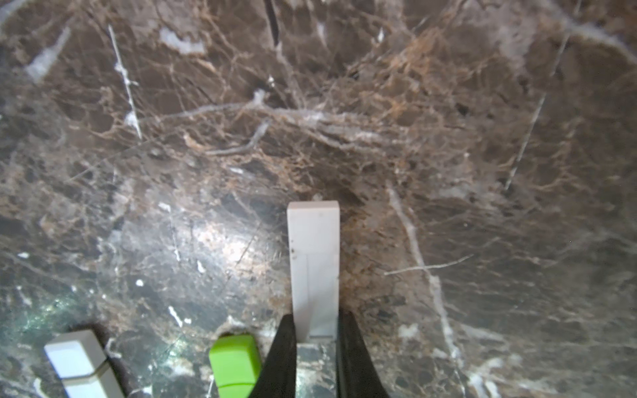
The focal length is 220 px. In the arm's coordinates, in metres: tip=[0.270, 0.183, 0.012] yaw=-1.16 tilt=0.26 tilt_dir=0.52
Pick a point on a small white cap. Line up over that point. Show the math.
Small white cap: at (74, 351)
Where the gripper would land: (318, 324)
Error right in the picture ≈ -0.108 m
Error up in the picture ≈ -0.013 m
Picture right, in the arm's axes = (cos(yaw), sin(yaw)) = (cos(-1.16), sin(-1.16)) = (0.399, -0.917)
Picture up, in the arm's axes = (-sin(yaw), cos(yaw)) = (0.917, 0.399)
Move = error right * picture right + error up * picture up = -0.108 * (0.399, -0.917) + (-0.013) * (0.917, 0.399) = (-0.055, 0.094) m
Target = tip + move = (0.270, 0.183) + (-0.055, 0.094) = (0.215, 0.277) m
Distance to move = sqrt((-0.055)^2 + 0.094^2) = 0.109 m
Lined up before the move (within 0.02 m)? 0.109 >= 0.02, so no
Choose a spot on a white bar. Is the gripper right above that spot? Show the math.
White bar: at (313, 217)
Where the gripper would land: (318, 324)
Error right in the picture ≈ -0.002 m
Error up in the picture ≈ 0.048 m
Picture right, in the arm's axes = (cos(yaw), sin(yaw)) = (cos(-1.16), sin(-1.16)) = (0.399, -0.917)
Picture up, in the arm's axes = (-sin(yaw), cos(yaw)) = (0.917, 0.399)
Move = error right * picture right + error up * picture up = -0.002 * (0.399, -0.917) + 0.048 * (0.917, 0.399) = (0.043, 0.021) m
Target = tip + move = (0.270, 0.183) + (0.043, 0.021) = (0.313, 0.204) m
Distance to move = sqrt(0.043^2 + 0.021^2) = 0.048 m
Lined up (within 0.02 m)? 0.048 >= 0.02, so no
